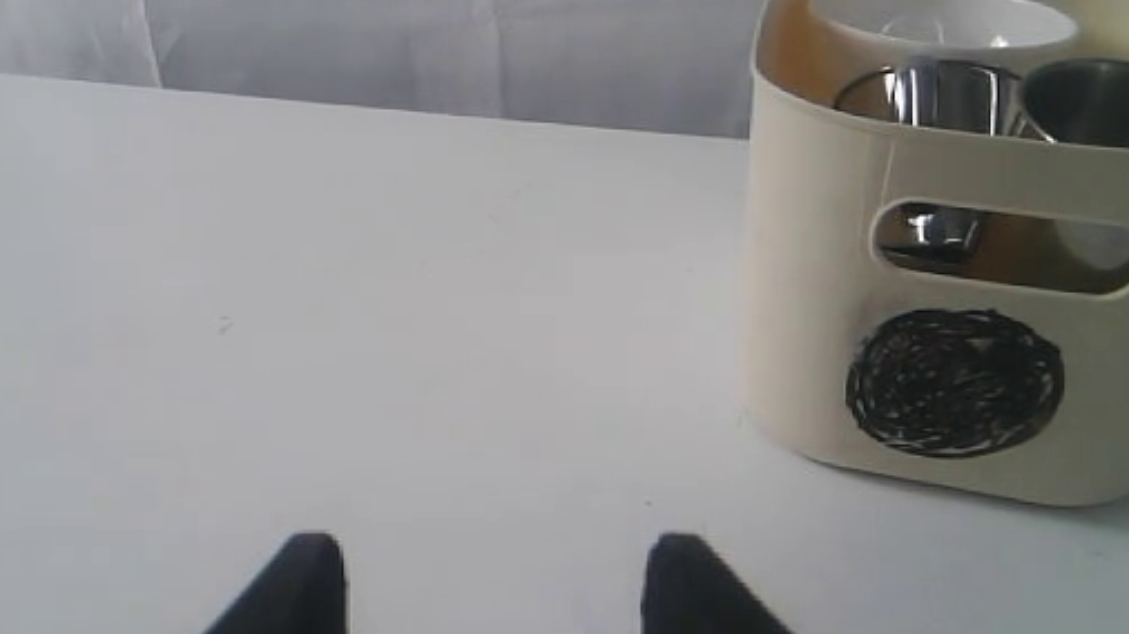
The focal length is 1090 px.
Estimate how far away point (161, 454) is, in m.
0.459
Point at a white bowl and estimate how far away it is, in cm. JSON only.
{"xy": [877, 23], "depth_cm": 57.9}
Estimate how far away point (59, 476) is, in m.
0.445
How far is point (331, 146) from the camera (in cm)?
74.9
